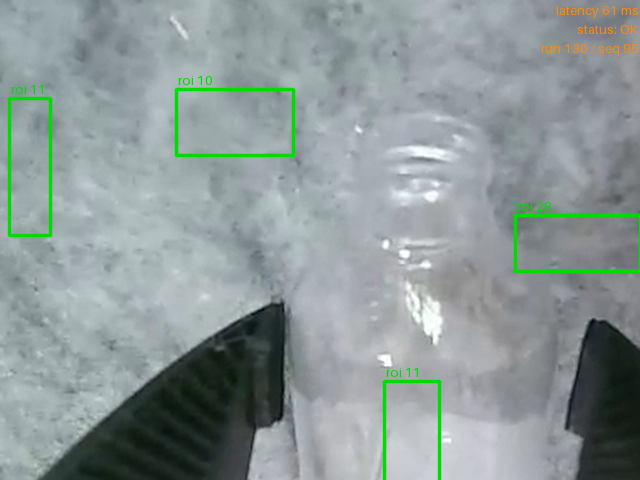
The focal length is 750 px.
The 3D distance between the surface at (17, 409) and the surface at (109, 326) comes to 3 cm.
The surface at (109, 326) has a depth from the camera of 15 cm.
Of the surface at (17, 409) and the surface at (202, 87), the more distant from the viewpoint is the surface at (17, 409).
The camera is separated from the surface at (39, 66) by 12 cm.
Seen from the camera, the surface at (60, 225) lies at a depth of 14 cm.
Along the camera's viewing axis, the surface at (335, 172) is 13 cm out.
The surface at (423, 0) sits 11 cm from the camera.
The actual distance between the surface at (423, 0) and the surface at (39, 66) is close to 6 cm.
